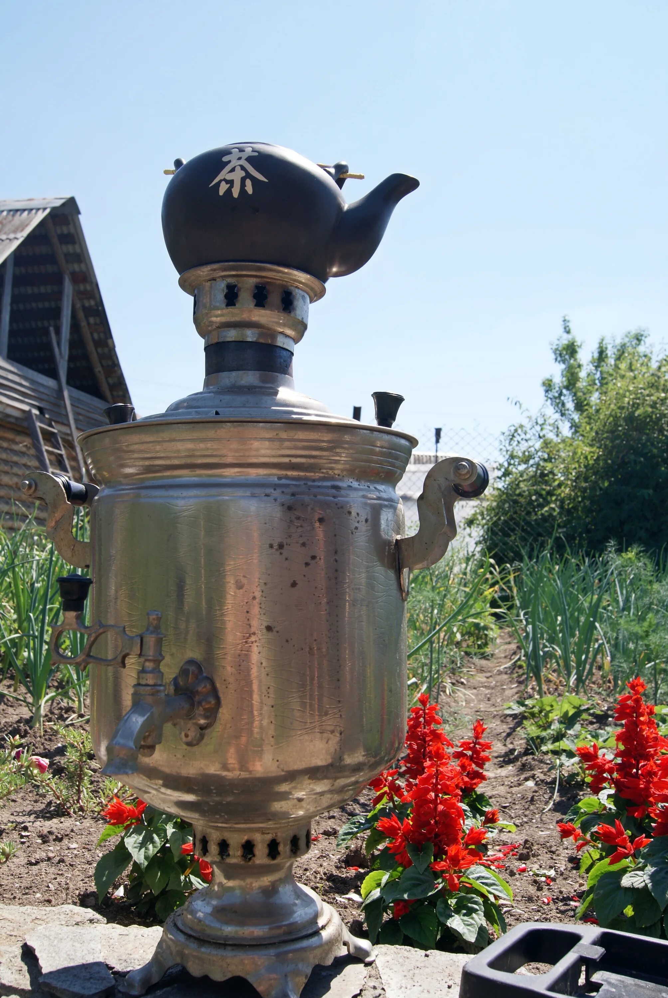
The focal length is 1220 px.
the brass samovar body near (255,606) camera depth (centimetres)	79.1
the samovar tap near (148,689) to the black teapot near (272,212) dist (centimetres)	34.5
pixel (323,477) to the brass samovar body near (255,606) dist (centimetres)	10.0
